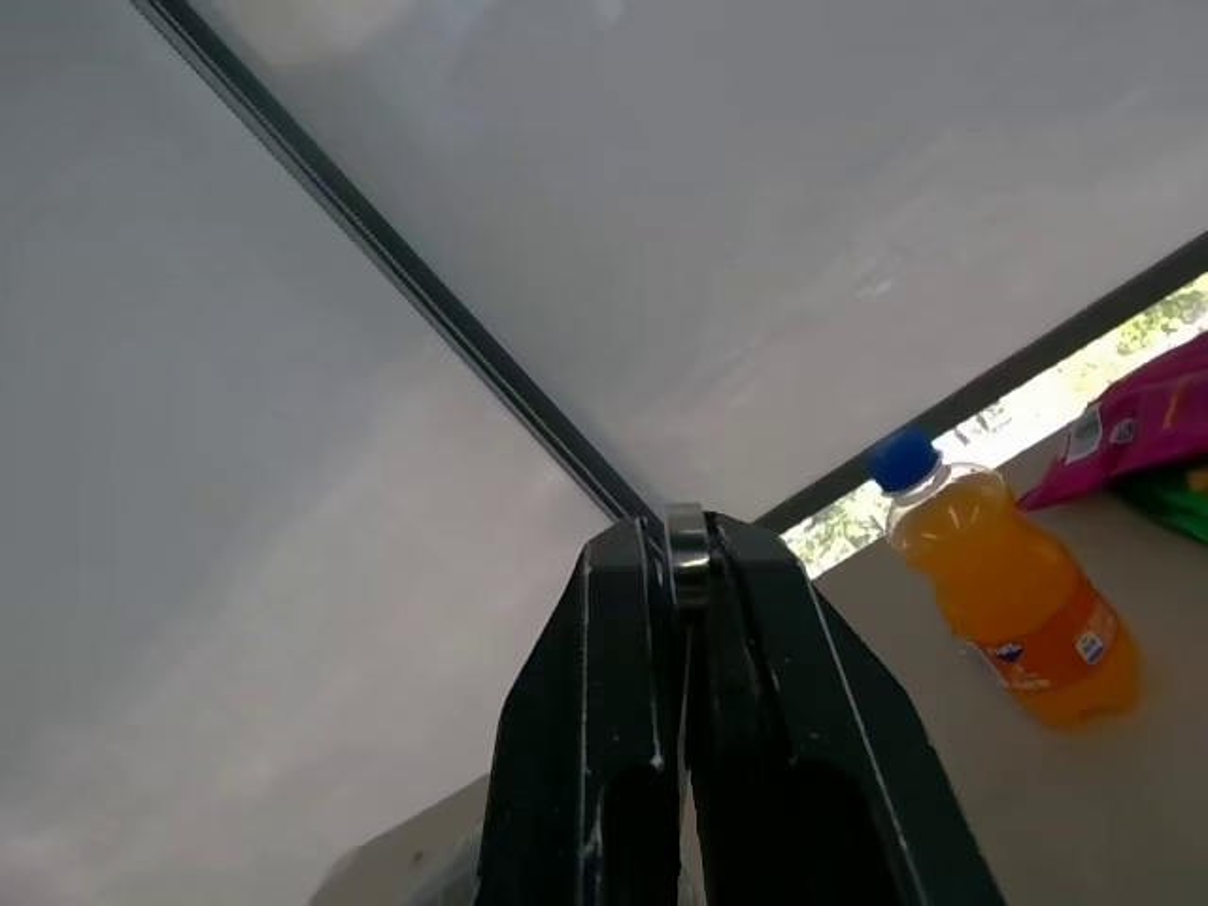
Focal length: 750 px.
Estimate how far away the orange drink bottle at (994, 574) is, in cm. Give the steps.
Physical size ~ 15.6 cm
Edge pixels: (880, 449), (1121, 712)
Apparent size = sqrt((1121 - 880)**2 + (712 - 449)**2) = 357 px
Distance from the camera = focal length * physical size / apparent size = 750 * 15.6 / 357 = 32.8 cm
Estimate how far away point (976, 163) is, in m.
0.59
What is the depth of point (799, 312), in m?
0.68
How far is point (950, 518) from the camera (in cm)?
30.7
